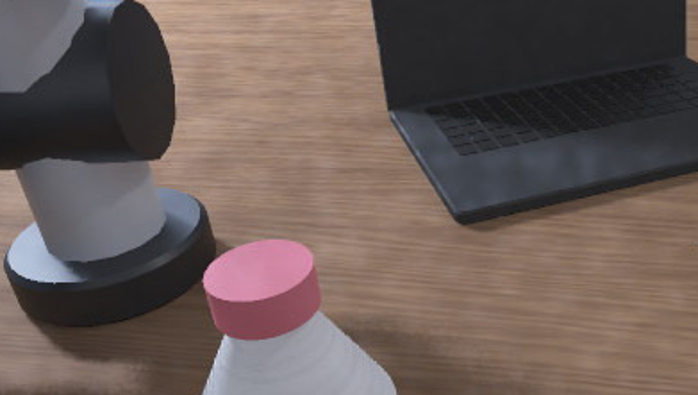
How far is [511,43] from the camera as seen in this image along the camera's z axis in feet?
2.469

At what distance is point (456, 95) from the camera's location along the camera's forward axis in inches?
29.99

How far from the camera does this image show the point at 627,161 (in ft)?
1.969

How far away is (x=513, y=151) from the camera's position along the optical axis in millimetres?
644

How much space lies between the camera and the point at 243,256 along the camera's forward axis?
0.756 feet

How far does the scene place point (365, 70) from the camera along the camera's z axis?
2.941ft
